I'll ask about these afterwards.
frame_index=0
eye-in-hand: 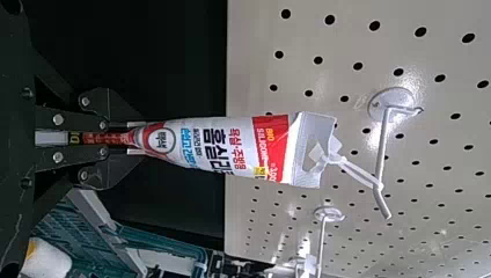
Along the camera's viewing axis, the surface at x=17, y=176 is 7.4 centimetres out.
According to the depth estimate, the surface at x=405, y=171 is 24.7 centimetres from the camera.
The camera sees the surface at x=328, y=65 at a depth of 18.6 centimetres.
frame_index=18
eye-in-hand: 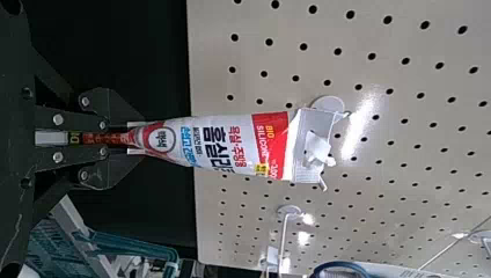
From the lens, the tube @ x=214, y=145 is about 9.2 centimetres away.
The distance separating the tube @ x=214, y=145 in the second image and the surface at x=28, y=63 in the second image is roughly 6.4 centimetres.
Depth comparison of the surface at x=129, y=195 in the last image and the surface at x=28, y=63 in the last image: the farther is the surface at x=129, y=195 in the last image.
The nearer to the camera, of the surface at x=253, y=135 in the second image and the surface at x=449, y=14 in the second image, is the surface at x=253, y=135 in the second image.
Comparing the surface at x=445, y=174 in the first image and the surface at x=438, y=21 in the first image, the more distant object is the surface at x=445, y=174 in the first image.
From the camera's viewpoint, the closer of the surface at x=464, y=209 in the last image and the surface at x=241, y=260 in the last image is the surface at x=464, y=209 in the last image.
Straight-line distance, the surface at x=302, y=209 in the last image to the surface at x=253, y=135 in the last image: 29.7 centimetres.
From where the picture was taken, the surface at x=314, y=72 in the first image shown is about 19.2 centimetres away.
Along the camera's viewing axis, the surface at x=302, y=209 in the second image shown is 35.3 centimetres out.
